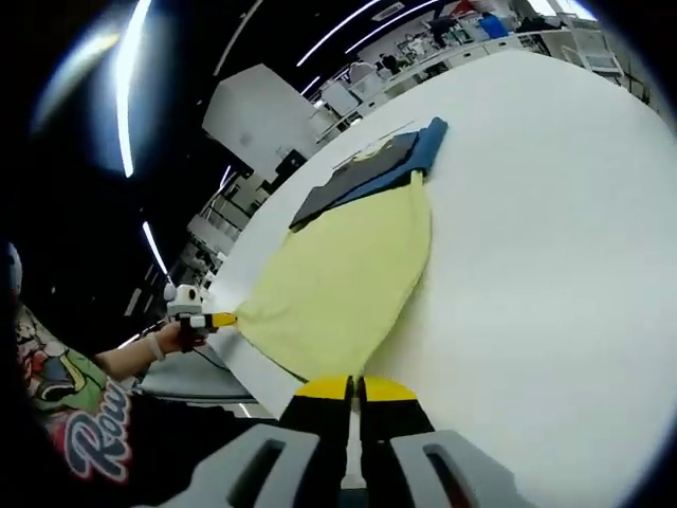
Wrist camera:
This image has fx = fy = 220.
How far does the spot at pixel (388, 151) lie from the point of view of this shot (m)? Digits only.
0.341
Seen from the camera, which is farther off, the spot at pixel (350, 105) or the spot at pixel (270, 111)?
spot at pixel (270, 111)
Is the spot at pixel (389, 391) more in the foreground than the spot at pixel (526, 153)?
yes
